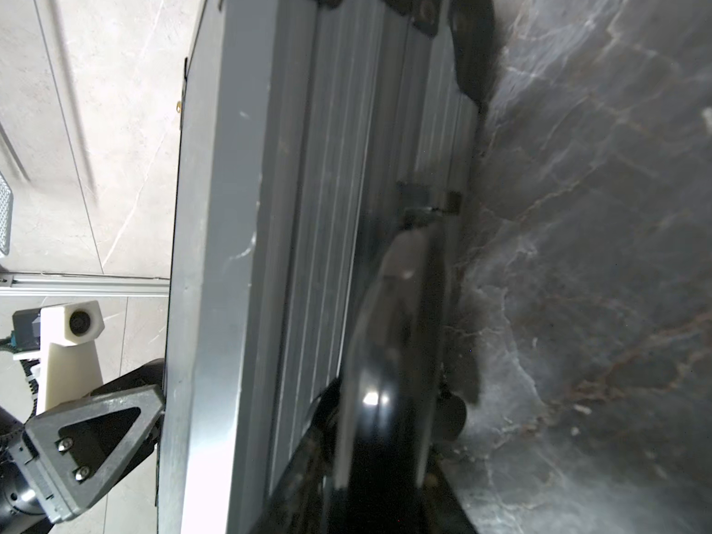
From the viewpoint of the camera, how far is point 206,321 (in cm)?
8.6

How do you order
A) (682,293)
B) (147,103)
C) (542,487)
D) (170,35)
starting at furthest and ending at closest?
(147,103)
(170,35)
(542,487)
(682,293)

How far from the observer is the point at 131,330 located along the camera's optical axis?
2.564 ft

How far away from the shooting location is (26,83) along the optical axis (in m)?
0.36

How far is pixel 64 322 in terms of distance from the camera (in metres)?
0.25

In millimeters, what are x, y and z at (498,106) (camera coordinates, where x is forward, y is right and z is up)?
(123, 58, 61)

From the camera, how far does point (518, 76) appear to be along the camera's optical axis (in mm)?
116

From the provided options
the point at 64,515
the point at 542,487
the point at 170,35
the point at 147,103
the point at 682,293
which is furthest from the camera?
the point at 147,103

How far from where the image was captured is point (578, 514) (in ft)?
0.30

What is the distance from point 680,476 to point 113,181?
26.16 inches

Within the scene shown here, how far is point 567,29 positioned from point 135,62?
17.10 inches

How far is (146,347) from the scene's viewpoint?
784mm

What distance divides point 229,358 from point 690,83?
0.14 meters

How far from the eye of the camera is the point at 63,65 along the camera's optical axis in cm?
35.2

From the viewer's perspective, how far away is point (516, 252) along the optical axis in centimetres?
11.3

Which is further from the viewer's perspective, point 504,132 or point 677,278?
point 504,132

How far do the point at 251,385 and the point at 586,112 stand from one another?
0.419ft

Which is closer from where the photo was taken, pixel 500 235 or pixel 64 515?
pixel 500 235

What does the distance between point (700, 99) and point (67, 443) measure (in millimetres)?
339

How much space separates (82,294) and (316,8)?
0.93 m

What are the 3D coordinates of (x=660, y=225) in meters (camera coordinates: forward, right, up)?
(0.079, 0.082, 0.010)

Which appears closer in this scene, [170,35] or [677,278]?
[677,278]

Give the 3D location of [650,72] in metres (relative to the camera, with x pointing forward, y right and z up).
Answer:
(0.082, 0.083, 0.051)
